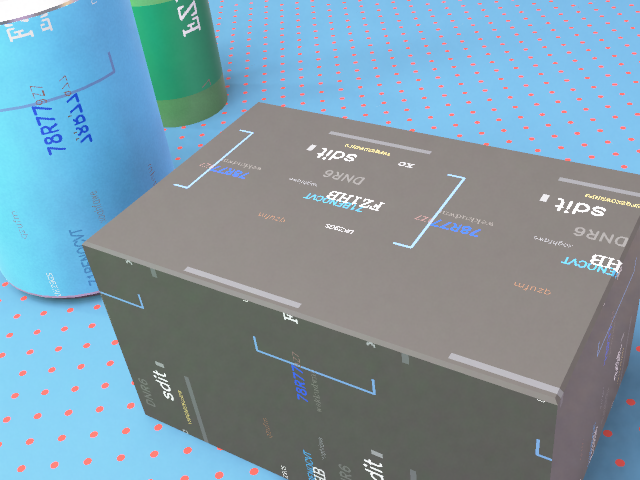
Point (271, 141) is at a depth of 230 millimeters.
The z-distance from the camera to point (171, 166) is 297 millimeters.
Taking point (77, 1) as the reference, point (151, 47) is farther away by 129 millimeters.
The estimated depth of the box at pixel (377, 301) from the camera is 170 millimeters.
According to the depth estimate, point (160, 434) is 235 millimeters from the camera.
